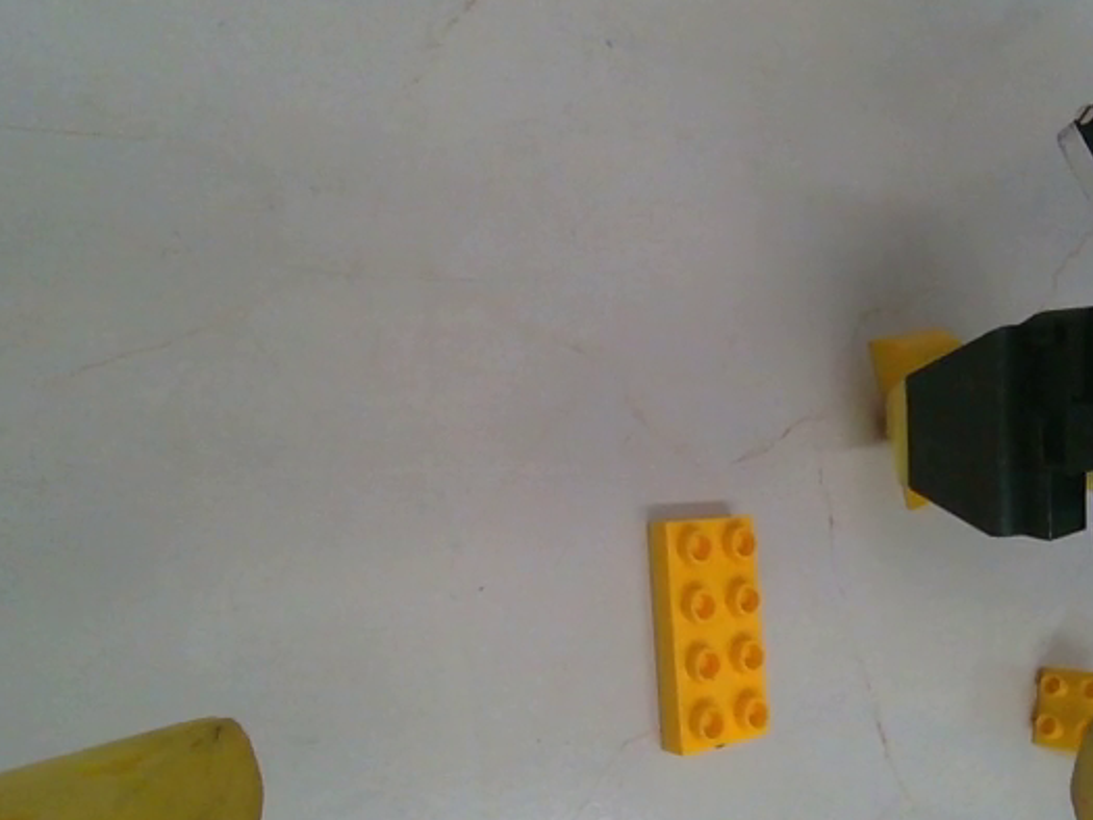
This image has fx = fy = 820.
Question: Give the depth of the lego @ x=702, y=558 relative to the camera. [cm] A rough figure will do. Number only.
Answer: 23

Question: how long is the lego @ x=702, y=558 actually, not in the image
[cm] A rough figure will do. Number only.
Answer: 6

